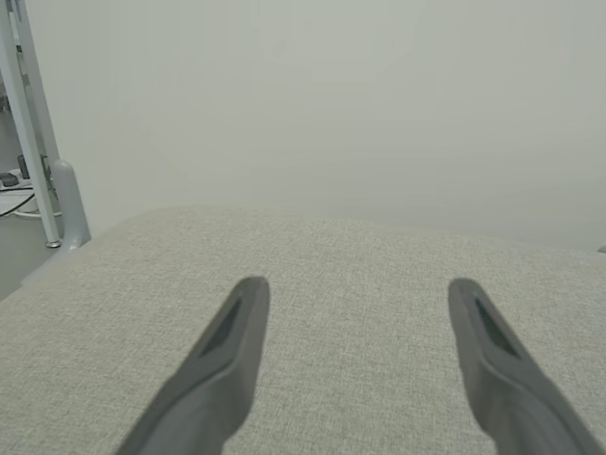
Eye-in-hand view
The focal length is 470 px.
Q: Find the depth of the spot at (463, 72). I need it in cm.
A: 65.1cm.
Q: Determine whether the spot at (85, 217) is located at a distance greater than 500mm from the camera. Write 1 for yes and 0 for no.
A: 1
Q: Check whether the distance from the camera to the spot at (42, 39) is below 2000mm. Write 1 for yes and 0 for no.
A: 1
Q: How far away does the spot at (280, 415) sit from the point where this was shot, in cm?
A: 25.2cm.
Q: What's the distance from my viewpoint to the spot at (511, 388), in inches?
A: 2.8in.
